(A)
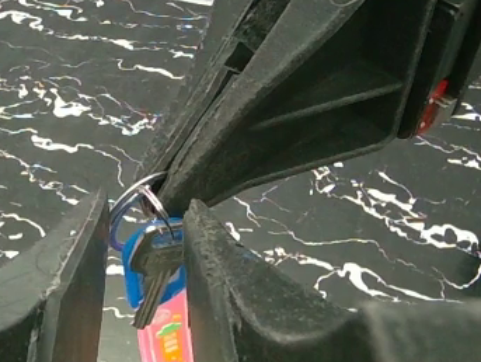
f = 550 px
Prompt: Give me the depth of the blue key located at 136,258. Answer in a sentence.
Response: Measured from the camera, the blue key located at 136,258 is 163 mm away.

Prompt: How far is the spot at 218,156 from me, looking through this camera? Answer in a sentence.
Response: Seen from the camera, the spot at 218,156 lies at a depth of 155 mm.

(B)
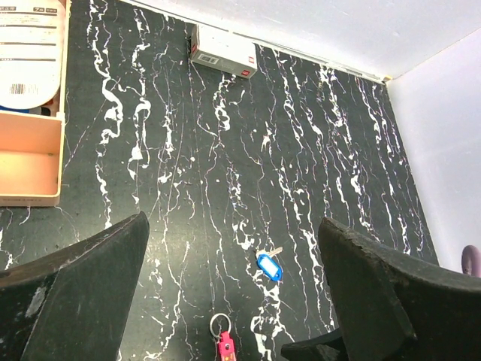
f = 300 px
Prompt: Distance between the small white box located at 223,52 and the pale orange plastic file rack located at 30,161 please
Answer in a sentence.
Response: The distance of the small white box located at 223,52 from the pale orange plastic file rack located at 30,161 is about 323 mm.

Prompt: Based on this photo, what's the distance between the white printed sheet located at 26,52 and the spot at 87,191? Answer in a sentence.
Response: The white printed sheet located at 26,52 and the spot at 87,191 sit about 163 mm from each other.

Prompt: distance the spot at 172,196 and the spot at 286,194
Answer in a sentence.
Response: In the real scene, the spot at 172,196 and the spot at 286,194 are separated by 202 mm, point to point.

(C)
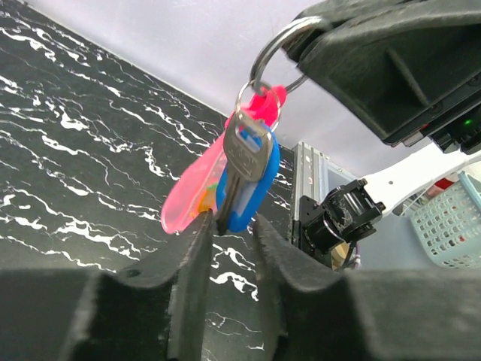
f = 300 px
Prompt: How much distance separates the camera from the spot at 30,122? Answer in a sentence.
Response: Along the camera's viewing axis, the spot at 30,122 is 431 mm out.

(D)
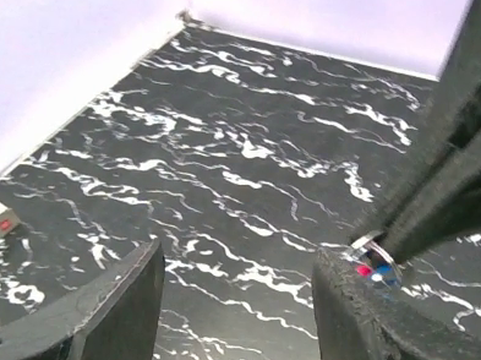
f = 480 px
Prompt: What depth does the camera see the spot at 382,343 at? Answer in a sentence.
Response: Along the camera's viewing axis, the spot at 382,343 is 76 mm out.

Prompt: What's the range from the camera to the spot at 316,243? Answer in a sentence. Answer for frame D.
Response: The range from the camera to the spot at 316,243 is 511 mm.

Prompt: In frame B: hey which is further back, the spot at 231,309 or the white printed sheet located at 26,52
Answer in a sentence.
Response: Between the spot at 231,309 and the white printed sheet located at 26,52, the one lying at greater depth is the spot at 231,309.

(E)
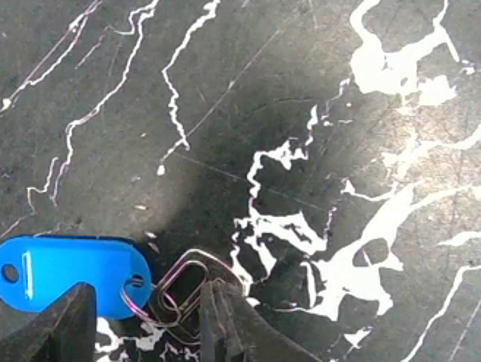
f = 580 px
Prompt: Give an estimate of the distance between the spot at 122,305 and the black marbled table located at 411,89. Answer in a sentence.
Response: Taking depth into account, the spot at 122,305 and the black marbled table located at 411,89 are 92 mm apart.

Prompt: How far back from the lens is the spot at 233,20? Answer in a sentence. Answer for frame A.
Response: The scene depth at the spot at 233,20 is 150 mm.

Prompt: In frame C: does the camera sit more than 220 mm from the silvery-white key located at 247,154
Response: nope

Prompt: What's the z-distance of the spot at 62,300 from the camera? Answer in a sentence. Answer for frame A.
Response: Relative to the camera, the spot at 62,300 sits at a depth of 78 mm.

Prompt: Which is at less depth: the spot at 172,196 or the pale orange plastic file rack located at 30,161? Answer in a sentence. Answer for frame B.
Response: Looking at the spot at 172,196 and the pale orange plastic file rack located at 30,161, the camera sits closer to the pale orange plastic file rack located at 30,161.

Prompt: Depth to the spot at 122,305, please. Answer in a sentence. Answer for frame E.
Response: Relative to the camera, the spot at 122,305 sits at a depth of 154 mm.

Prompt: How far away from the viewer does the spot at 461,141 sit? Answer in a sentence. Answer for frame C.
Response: The distance from the camera to the spot at 461,141 is 238 mm.

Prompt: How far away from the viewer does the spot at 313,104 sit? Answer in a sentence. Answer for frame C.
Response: The distance between the lens and the spot at 313,104 is 678 mm.

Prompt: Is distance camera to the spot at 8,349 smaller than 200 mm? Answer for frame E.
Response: yep

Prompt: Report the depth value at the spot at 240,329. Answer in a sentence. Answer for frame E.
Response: The spot at 240,329 lies at roughly 105 mm from the camera.

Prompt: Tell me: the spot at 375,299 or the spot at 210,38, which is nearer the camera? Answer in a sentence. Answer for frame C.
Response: Between the spot at 210,38 and the spot at 375,299, the nearer to the camera turns out to be the spot at 375,299.

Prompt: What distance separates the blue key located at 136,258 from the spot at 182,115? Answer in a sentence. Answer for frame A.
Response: The distance from the blue key located at 136,258 to the spot at 182,115 is 45 mm.

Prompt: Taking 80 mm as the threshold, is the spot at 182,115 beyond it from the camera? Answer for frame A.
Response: yep

